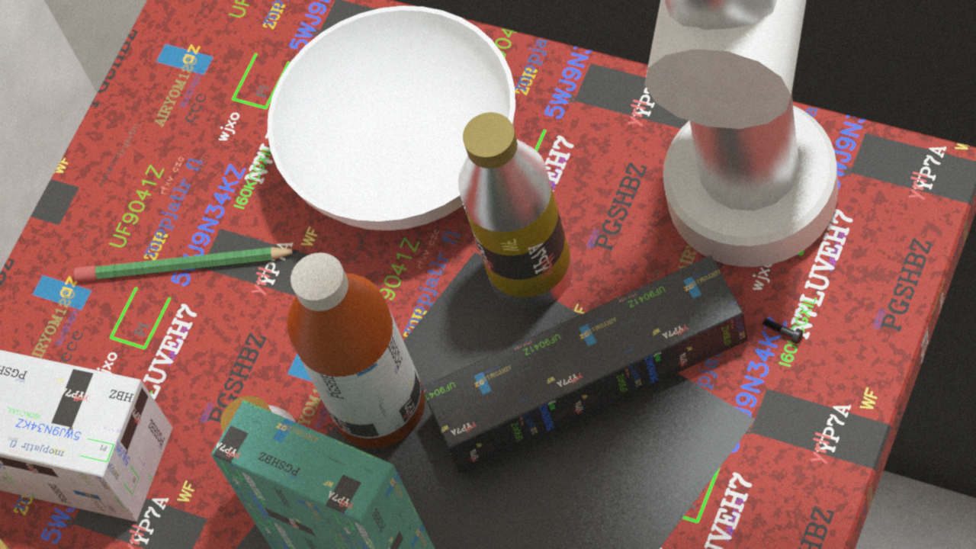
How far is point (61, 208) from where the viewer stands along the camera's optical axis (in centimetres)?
160.2

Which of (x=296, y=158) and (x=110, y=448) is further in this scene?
(x=296, y=158)

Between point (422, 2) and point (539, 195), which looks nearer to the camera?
point (539, 195)

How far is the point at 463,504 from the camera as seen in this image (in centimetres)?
145.2

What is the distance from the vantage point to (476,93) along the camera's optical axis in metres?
1.567

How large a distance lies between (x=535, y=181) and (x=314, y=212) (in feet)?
0.705

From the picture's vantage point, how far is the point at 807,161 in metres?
1.484

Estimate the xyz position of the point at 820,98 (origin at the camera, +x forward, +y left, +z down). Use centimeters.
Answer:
(183.4, -25.3, -13.4)

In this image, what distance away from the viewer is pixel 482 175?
139.1 cm

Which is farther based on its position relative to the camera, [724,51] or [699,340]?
[699,340]

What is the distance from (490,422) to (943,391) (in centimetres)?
87.3

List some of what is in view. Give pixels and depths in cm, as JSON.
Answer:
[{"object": "pencil", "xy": [179, 263], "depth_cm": 155.6}, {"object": "bolt", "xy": [784, 330], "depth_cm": 146.3}]

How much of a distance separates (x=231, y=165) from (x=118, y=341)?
0.142 meters

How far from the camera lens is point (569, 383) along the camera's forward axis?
143.6 centimetres

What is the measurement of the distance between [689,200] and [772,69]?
194 millimetres

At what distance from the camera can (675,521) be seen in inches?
56.06

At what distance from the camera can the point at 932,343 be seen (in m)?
2.123

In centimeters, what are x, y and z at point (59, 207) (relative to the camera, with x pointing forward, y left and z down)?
(160.2, 28.4, -4.4)
